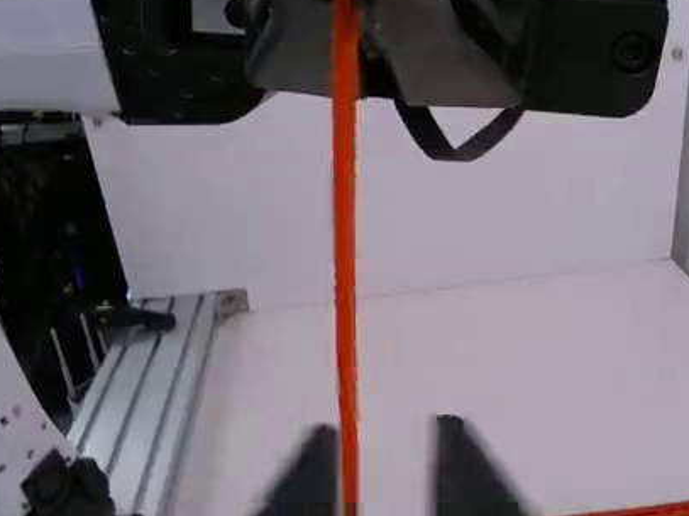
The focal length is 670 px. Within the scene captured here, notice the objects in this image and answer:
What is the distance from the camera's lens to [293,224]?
0.902 meters

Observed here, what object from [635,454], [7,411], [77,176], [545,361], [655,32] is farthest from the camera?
[77,176]

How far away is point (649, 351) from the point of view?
0.786 m

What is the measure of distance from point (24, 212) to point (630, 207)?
1.556m

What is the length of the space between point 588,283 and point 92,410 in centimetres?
65.6

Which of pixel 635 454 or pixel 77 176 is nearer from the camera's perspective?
pixel 635 454

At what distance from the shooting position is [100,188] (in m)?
0.875

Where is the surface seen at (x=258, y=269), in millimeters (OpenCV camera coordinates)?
(-119, 15, 935)

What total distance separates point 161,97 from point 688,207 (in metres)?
0.884

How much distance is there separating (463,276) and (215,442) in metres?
0.408

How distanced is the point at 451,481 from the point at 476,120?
0.803 m

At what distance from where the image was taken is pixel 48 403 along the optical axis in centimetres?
171.7

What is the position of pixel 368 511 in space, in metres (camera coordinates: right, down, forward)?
(0.023, 0.237, 0.639)

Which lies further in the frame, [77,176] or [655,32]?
[77,176]

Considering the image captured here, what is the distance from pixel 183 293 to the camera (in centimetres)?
95.2

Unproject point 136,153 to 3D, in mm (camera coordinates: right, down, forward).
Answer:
(-263, -134, 849)

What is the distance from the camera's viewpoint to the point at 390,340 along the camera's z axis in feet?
2.838

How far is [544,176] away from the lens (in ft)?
2.890

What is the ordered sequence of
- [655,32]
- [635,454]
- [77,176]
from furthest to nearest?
[77,176]
[635,454]
[655,32]

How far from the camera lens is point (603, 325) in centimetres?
83.9

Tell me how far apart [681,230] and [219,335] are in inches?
26.48

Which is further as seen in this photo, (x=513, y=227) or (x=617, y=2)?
(x=513, y=227)

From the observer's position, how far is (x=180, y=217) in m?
0.895
